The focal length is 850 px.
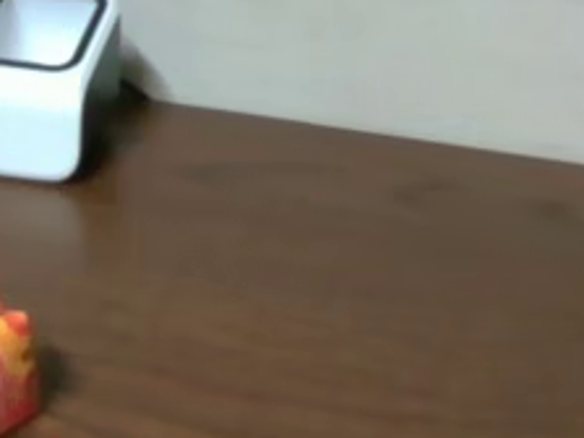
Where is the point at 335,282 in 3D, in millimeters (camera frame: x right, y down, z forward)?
(23, 34, 441)

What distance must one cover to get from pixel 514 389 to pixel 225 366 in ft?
0.428

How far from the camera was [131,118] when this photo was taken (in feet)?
1.968

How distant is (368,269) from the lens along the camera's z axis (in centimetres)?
45.4

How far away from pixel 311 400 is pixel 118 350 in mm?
90

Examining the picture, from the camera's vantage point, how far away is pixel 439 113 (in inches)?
23.98

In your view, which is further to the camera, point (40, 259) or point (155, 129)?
point (155, 129)

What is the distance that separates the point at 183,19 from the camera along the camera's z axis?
60.9 cm

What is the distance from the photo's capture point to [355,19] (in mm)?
588

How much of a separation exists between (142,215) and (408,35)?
0.759ft

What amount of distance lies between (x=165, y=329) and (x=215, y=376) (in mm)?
41

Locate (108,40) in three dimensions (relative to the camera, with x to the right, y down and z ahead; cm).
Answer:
(-11.2, -10.9, 51.9)

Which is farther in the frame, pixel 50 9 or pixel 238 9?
pixel 238 9

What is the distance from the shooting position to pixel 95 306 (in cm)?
40.5

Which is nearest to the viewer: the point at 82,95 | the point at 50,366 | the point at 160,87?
the point at 50,366

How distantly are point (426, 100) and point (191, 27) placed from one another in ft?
0.577

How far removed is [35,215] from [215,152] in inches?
5.37

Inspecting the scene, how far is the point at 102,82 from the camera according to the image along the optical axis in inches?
20.91

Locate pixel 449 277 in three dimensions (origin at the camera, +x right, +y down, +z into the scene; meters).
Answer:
(0.085, 0.032, 0.456)

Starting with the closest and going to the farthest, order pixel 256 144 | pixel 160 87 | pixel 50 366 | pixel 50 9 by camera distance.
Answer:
pixel 50 366 < pixel 50 9 < pixel 256 144 < pixel 160 87

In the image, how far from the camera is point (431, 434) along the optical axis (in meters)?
0.348

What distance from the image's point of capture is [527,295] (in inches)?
17.59
